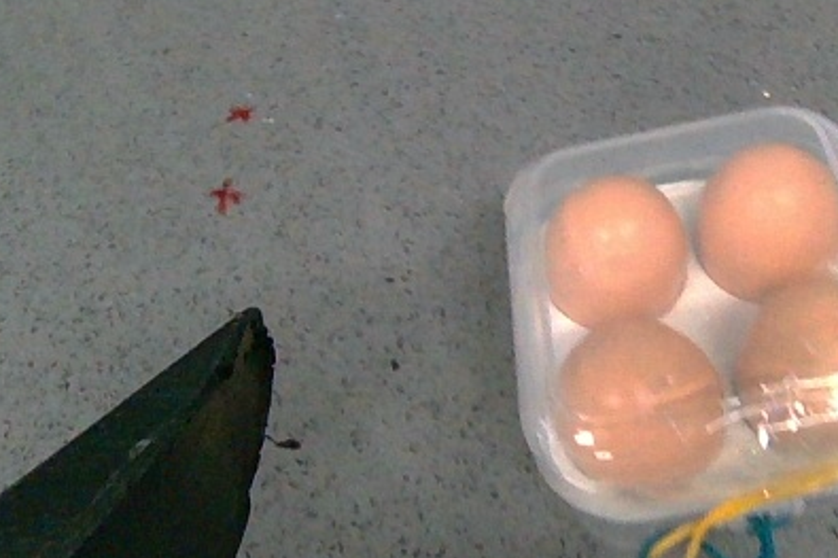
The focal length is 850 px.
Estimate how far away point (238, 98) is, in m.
0.376
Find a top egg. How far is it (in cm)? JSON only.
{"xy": [618, 251], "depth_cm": 22.2}
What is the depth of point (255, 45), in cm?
40.0
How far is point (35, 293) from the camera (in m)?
0.321
